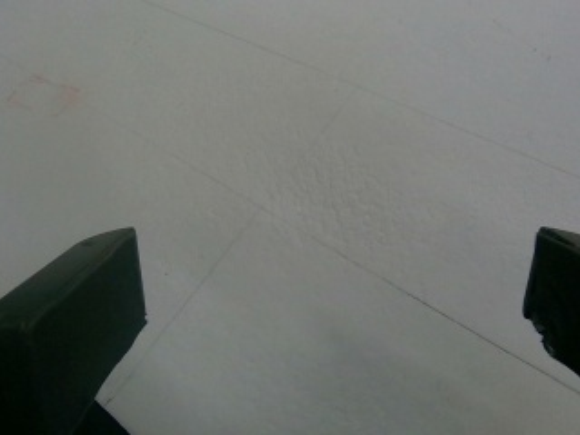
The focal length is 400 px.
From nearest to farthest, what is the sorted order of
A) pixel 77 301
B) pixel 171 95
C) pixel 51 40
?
pixel 77 301 < pixel 171 95 < pixel 51 40

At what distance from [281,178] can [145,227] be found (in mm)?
73

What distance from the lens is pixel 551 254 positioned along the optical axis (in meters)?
0.080

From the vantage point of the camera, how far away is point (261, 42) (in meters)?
0.252

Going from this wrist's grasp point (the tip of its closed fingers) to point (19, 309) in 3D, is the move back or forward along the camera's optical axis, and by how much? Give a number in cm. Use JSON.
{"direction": "back", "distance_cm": 5.0}

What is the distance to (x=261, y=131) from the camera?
0.721 feet

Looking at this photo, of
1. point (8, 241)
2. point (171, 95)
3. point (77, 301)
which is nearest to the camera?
point (77, 301)

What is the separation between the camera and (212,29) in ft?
0.864

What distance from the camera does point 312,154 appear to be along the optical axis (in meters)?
0.208

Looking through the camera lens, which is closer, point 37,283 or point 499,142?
point 37,283

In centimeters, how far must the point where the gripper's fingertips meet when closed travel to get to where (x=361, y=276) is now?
7.0

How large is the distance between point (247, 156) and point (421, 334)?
123mm

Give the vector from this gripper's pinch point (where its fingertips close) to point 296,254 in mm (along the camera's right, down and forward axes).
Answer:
(-8, 11, 72)

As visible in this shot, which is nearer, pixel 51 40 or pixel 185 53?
pixel 185 53

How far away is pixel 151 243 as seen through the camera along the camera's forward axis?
19.6 cm

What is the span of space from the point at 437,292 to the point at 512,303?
0.030 m

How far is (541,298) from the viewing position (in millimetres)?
84

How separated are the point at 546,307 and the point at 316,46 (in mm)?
209

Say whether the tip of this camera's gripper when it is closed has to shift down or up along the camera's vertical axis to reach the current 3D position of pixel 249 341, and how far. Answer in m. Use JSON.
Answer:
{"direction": "down", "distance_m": 0.047}

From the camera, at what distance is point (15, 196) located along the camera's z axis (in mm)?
218

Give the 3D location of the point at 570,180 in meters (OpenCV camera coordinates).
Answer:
(0.134, -0.018, 0.185)

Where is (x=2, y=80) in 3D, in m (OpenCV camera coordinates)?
(-0.191, -0.091, 0.263)

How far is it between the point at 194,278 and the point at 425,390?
0.110 meters

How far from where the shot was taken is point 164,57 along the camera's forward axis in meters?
0.256

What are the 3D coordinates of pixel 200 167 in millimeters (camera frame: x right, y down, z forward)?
(-48, -27, 213)
